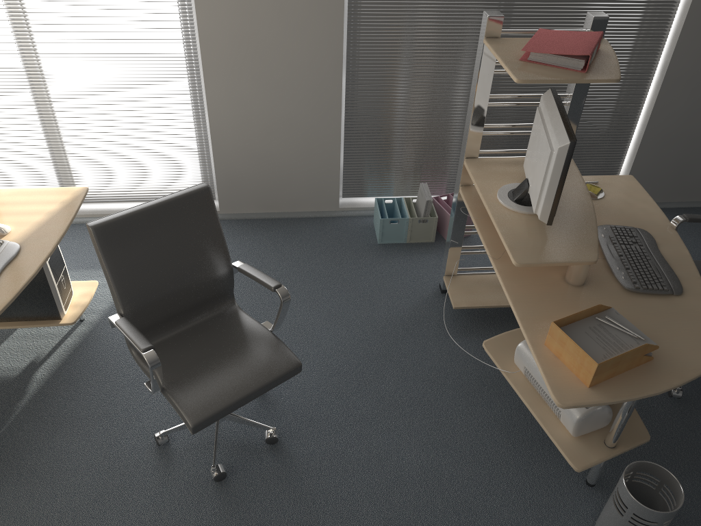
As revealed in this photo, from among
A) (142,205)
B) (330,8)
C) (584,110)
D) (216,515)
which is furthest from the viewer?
(584,110)

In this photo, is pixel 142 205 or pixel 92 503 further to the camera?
pixel 92 503

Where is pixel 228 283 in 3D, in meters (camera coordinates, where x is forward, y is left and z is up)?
(2.59, 0.52, -0.09)

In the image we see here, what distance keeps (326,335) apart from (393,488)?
940 mm

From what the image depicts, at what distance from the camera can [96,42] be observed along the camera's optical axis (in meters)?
3.36

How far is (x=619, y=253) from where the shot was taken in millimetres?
2626

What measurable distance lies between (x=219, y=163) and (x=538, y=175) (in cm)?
210

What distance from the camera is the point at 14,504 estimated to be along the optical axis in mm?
2441

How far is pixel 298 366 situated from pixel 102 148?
2.23 meters

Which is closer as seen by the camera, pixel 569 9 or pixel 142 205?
pixel 142 205

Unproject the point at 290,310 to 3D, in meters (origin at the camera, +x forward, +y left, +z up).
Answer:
(3.39, 0.33, -0.27)

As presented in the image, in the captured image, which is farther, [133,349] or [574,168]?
[574,168]

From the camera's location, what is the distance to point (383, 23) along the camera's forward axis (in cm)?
346

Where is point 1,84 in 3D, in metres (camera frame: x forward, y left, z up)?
(3.46, 1.99, 1.02)

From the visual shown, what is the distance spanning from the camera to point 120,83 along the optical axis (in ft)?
11.6

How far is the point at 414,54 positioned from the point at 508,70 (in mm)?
1368

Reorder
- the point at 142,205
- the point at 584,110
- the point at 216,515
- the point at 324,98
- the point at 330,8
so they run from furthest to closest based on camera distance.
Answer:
the point at 584,110, the point at 324,98, the point at 330,8, the point at 216,515, the point at 142,205

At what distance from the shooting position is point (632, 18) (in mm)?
3581

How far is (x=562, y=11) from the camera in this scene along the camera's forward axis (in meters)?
3.52

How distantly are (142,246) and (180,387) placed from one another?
1.79ft

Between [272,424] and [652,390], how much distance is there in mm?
1589

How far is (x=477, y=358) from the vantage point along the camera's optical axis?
3148mm

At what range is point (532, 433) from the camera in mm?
2794
